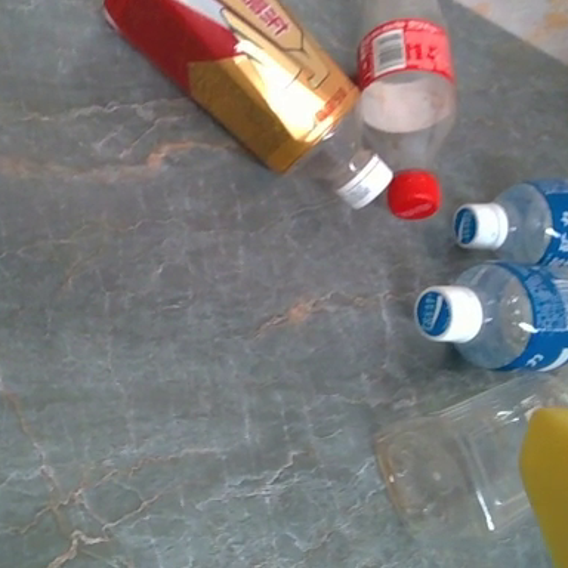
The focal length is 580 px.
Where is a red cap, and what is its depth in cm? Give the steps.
Location: (414, 188)
Endpoints: (388, 194), (440, 194)
Apparent size = 440 - 388 = 52 px
Physical size: about 2.9 cm
Distance = focal length * physical size / apparent size = 580 * 2.9 / 52 = 32.3 cm
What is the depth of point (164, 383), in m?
0.265
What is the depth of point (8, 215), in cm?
26.2
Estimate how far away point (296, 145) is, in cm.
30.1
